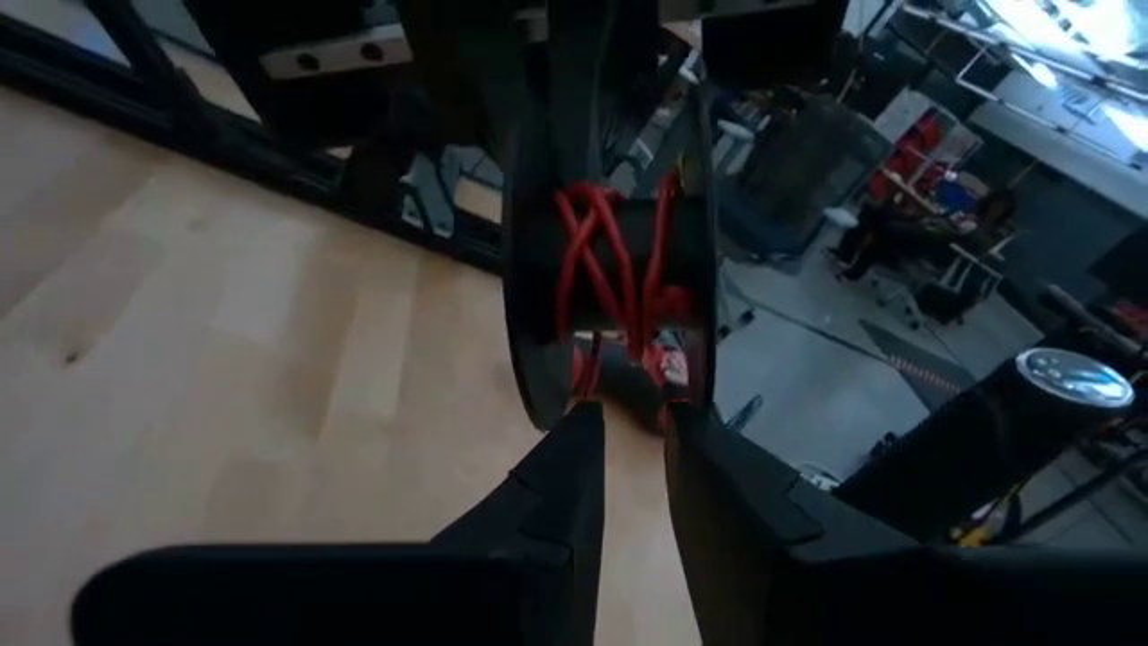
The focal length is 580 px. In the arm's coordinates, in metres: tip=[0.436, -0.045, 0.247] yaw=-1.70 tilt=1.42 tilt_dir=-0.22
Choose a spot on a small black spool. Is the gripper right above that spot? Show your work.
Small black spool: at (535, 241)
Going straight down, the gripper lands at: (635, 424)
Error right in the image ~ -0.030 m
Error up in the image ~ 0.022 m
Image right, in the arm's axes = (cos(yaw), sin(yaw)) = (cos(-1.70), sin(-1.70)) = (-0.129, -0.992)
Image up, in the arm's axes = (-sin(yaw), cos(yaw)) = (0.992, -0.129)
Move = error right * image right + error up * image up = -0.030 * (-0.129, -0.992) + 0.022 * (0.992, -0.129) = (0.026, 0.027) m
New position = tip + move = (0.436, -0.045) + (0.026, 0.027) = (0.462, -0.018) m
Distance to move = sqrt(0.026**2 + 0.027**2) = 0.037 m
Lined up (within 0.02 m)? 0.037 >= 0.02, so no
